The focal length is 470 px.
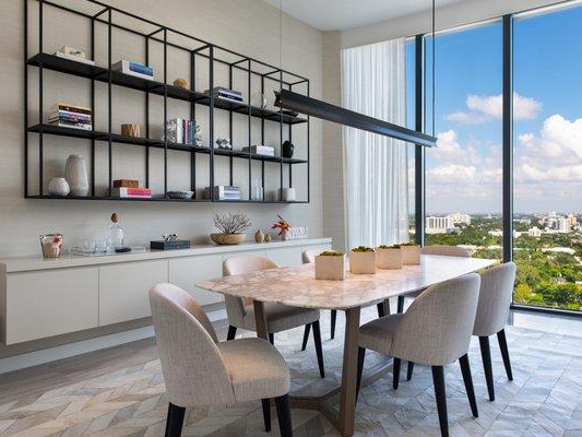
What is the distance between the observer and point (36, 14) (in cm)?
338

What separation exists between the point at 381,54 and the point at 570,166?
247 cm

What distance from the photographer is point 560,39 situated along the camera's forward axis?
16.0 ft

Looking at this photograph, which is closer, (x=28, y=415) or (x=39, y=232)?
(x=28, y=415)

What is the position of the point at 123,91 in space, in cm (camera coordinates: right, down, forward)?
(-141, -107, 392)

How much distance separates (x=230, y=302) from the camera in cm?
291

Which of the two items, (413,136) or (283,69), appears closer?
(413,136)

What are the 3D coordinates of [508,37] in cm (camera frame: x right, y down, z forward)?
(229, -191, 502)

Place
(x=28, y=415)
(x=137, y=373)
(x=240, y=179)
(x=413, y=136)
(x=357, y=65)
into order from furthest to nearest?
(x=357, y=65) → (x=240, y=179) → (x=413, y=136) → (x=137, y=373) → (x=28, y=415)

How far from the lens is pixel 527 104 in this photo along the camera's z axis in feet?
16.6

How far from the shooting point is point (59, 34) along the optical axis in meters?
3.50

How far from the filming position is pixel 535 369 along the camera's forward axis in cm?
333

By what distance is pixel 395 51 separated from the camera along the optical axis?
5.68m

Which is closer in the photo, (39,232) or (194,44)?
(39,232)

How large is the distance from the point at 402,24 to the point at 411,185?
6.33 ft

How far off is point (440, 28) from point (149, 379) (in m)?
4.81

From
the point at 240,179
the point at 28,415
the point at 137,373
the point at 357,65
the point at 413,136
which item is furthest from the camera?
the point at 357,65

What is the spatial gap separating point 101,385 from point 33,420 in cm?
52

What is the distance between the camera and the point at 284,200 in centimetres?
529

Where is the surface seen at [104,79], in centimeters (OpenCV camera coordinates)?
(-149, -111, 371)

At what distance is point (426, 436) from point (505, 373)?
47.0 inches

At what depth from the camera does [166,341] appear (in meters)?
1.77

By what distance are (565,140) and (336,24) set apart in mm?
2941
